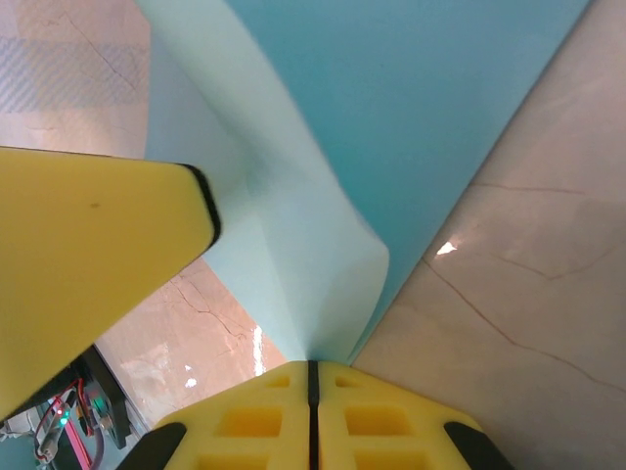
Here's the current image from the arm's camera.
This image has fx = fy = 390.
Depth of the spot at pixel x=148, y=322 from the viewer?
7.3 inches or so.

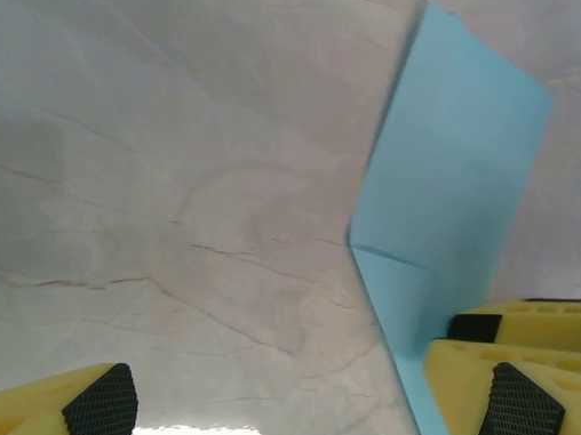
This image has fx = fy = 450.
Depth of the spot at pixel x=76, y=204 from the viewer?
4.7 inches or so.

